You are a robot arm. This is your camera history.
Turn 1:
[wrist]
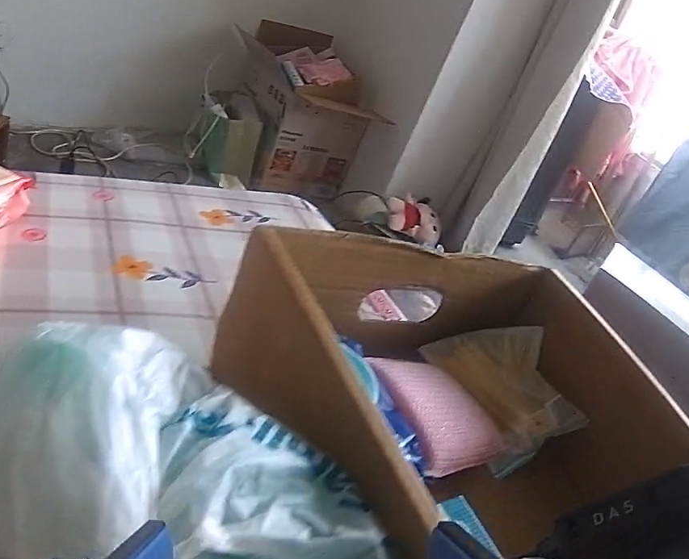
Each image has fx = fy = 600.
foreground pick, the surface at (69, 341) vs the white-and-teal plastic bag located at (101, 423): the white-and-teal plastic bag located at (101, 423)
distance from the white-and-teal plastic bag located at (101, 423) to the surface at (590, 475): 391 millimeters
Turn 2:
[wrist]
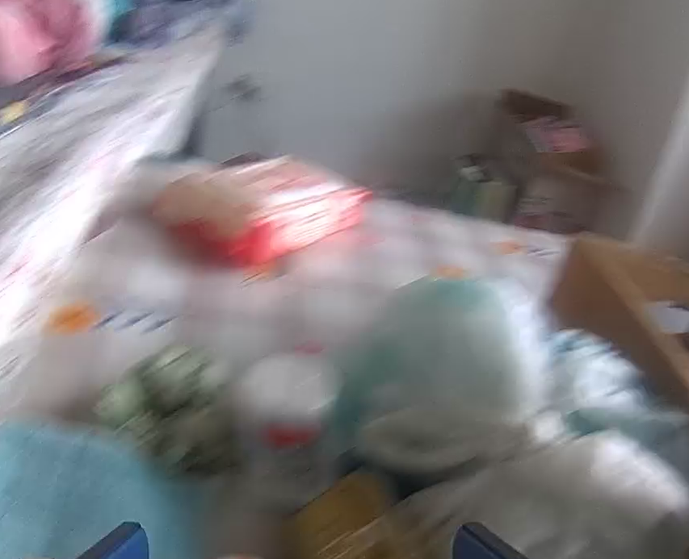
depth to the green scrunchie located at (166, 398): 332 millimeters
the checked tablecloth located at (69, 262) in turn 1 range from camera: 461 millimeters
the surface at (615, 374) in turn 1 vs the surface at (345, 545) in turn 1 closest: the surface at (345, 545) in turn 1
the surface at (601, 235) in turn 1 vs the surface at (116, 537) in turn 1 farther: the surface at (601, 235) in turn 1
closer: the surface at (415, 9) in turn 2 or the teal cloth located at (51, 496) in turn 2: the teal cloth located at (51, 496) in turn 2
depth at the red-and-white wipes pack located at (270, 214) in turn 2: 532 millimeters
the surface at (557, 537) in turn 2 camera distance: 242 millimeters
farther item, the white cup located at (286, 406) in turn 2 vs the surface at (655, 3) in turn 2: the surface at (655, 3) in turn 2
